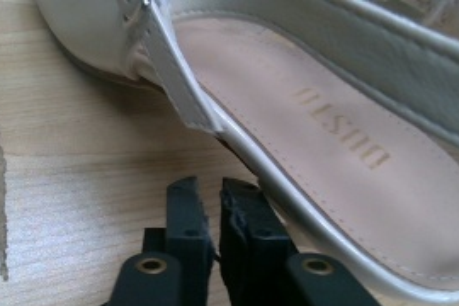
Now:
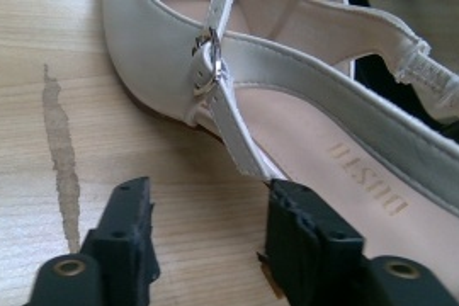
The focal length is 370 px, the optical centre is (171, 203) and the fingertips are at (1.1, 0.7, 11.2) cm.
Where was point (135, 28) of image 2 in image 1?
out of view
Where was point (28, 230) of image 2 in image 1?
out of view
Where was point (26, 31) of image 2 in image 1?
out of view
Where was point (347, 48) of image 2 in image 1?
out of view
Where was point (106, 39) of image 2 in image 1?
out of view
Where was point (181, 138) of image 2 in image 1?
[128, 101]
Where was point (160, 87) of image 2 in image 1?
[91, 32]
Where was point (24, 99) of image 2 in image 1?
out of view
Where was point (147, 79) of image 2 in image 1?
[76, 24]
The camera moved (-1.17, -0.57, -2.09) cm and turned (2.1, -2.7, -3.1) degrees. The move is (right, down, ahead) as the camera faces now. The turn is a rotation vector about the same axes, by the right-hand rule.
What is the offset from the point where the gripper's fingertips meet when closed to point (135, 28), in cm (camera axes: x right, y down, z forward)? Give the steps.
Same point in image 1: out of view, so can't triangulate
Depth ≈ 13.8 cm
Right of the camera = (x − centre x) × depth / focal length = (135 − 171) × 13.8 / 370 = -1.3 cm
Down from the camera = (y − centre y) × depth / focal length = (28 − 203) × 13.8 / 370 = -6.5 cm
Offset = (right, down, depth) − fingertips = (-1.3, -6.5, 13.8) − (1.1, 0.7, 11.2) = (-2.4, -7.2, 2.6) cm
Between the fingers? no
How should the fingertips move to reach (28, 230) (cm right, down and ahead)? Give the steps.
Same point in image 1: out of view, so can't triangulate
Depth ≈ 13.1 cm
Right of the camera = (x − centre x) × depth / focal length = (28 − 171) × 13.1 / 370 = -5.1 cm
Down from the camera = (y − centre y) × depth / focal length = (230 − 203) × 13.1 / 370 = 1.0 cm
Offset = (right, down, depth) − fingertips = (-5.1, 1.0, 13.1) − (1.1, 0.7, 11.2) = (-6.2, 0.3, 1.9) cm
Between the fingers? no
